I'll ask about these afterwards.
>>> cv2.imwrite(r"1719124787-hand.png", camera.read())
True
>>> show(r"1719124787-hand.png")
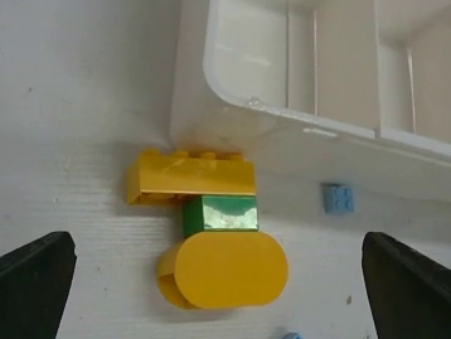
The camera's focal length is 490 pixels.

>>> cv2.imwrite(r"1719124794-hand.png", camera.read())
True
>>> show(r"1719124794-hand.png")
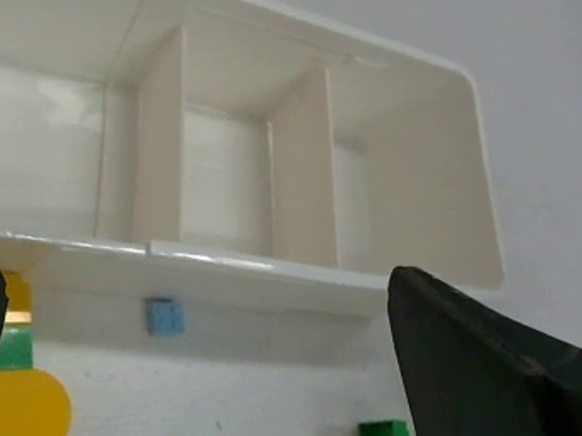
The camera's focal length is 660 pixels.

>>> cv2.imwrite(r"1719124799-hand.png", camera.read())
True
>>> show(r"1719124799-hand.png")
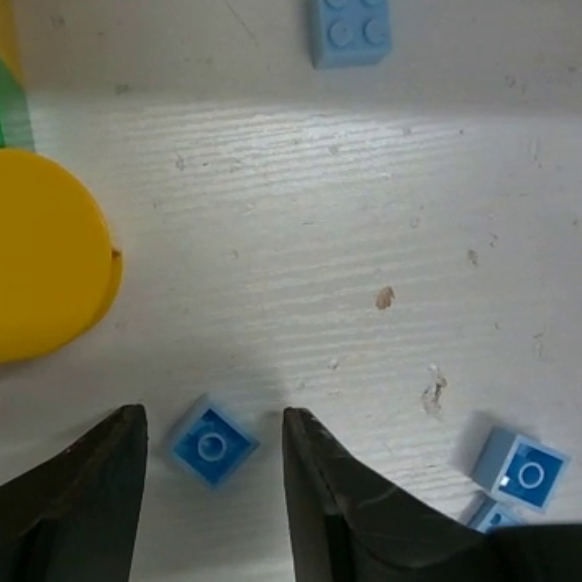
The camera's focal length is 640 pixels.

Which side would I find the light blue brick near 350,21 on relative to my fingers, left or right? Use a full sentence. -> Relative to the gripper, the light blue brick near 350,21 is on the right.
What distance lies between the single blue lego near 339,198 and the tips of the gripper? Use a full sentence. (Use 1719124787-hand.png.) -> The single blue lego near 339,198 sits 180 millimetres from the gripper's fingertips.
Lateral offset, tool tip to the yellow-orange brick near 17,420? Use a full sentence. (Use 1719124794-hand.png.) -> The horizontal offset in the image from the tool tip to the yellow-orange brick near 17,420 is 82 millimetres left.
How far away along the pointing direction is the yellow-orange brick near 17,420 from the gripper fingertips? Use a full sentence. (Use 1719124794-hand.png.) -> In the gripper's forward direction, the gap from the tips to the yellow-orange brick near 17,420 measures 22 millimetres.
